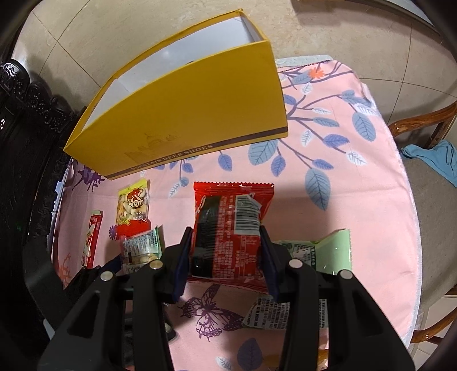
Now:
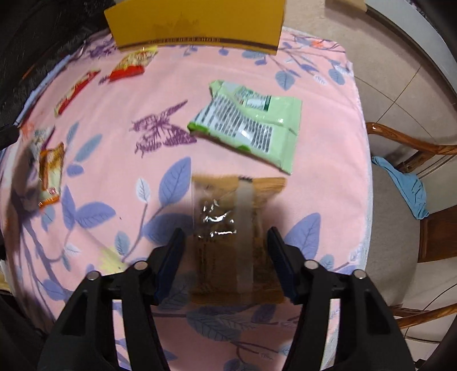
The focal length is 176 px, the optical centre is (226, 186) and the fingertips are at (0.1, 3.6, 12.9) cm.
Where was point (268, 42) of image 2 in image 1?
[274, 126]
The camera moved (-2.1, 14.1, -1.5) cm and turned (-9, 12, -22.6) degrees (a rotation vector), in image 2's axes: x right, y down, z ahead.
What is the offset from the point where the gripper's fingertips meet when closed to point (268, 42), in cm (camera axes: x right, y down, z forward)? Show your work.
In image 1: (274, 126)
Lens distortion: too large to triangulate
Depth ≈ 19.1 cm
Right of the camera ≈ 6.2 cm
Down from the camera ≈ -21.7 cm
Offset = (right, down, depth) − fingertips = (6.2, -21.7, 19.1) − (0.1, 3.6, 12.9) = (6.1, -25.3, 6.2) cm
Between the fingers? no
